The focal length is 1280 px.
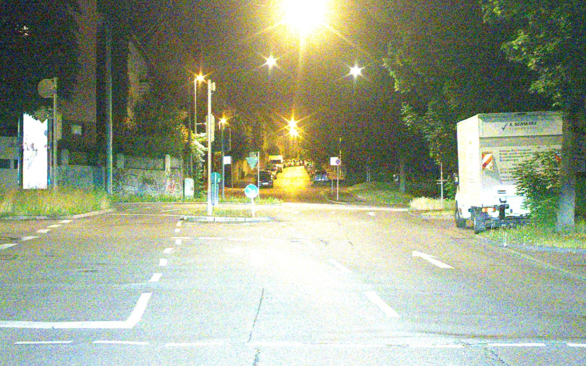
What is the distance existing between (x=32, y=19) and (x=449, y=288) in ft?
116

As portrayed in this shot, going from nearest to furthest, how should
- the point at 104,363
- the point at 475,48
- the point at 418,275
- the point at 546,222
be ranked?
the point at 104,363
the point at 418,275
the point at 546,222
the point at 475,48

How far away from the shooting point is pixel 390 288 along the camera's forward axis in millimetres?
17401

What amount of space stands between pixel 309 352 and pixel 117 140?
192 ft

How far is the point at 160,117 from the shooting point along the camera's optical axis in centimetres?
7614

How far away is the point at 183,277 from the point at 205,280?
23.1 inches

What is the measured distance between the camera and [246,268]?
20330 millimetres

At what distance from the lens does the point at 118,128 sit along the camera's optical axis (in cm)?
6875

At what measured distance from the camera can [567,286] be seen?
18.0 meters

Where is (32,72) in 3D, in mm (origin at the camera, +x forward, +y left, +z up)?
(48938, 9888, 4184)

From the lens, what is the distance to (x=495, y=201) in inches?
1240

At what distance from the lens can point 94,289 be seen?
55.4 ft

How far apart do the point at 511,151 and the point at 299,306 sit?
17.5 meters

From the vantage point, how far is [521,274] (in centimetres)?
2040

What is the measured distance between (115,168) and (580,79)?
4363cm

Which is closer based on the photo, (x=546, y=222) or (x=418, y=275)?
(x=418, y=275)

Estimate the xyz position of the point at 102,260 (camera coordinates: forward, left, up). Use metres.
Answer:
(21.57, 3.19, -1.30)

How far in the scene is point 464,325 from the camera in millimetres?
13223

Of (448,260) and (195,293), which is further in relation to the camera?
(448,260)

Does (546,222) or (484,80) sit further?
(484,80)

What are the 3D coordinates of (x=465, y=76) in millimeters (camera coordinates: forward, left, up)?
(45608, -6144, 3741)

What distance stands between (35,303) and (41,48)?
35.9 meters

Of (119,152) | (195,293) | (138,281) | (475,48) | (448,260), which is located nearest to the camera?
(195,293)
